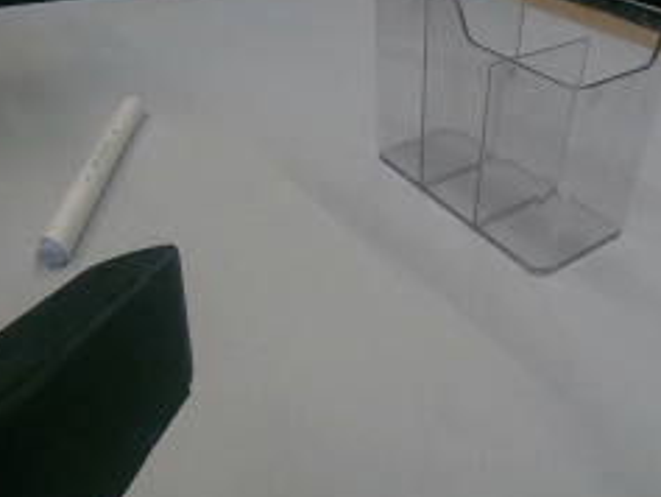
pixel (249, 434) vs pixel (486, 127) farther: pixel (486, 127)
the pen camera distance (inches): 12.0
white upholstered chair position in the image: White upholstered chair not visible.
